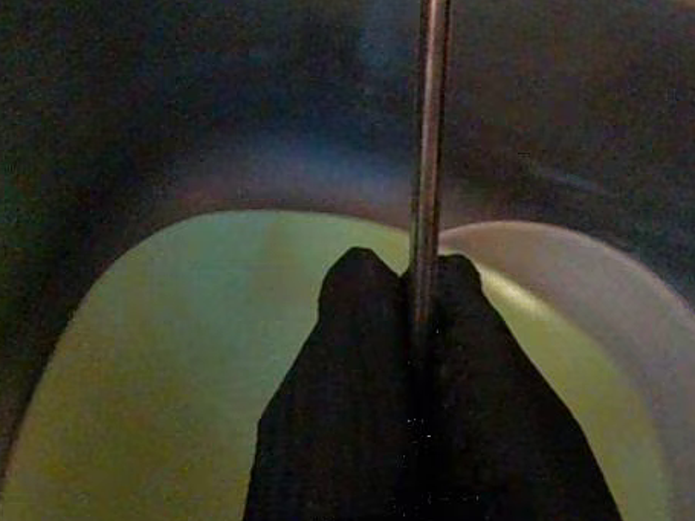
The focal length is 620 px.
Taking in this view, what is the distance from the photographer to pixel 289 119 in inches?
13.32

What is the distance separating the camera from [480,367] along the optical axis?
7.0 cm

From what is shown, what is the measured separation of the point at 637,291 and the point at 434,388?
0.780 feet

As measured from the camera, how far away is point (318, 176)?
35.5 cm

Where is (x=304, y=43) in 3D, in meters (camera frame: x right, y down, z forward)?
(-0.022, -0.112, 0.312)

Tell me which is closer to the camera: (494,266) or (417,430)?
(417,430)

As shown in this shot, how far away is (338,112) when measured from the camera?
34.2 centimetres

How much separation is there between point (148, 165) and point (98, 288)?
75 mm

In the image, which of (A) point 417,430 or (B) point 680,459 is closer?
(A) point 417,430

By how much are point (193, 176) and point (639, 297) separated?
0.740ft

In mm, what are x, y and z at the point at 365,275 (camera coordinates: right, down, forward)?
(3, 2, 85)

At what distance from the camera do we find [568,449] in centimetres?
6.1

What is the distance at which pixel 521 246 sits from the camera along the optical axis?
0.966 feet

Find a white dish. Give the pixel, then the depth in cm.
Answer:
(634, 341), 27.4 cm

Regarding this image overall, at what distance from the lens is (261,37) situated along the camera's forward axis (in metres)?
0.30

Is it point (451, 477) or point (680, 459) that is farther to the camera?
point (680, 459)

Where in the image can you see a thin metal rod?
(434, 66)

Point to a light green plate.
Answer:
(174, 401)

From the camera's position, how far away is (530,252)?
0.964 feet

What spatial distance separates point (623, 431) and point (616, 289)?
0.06m
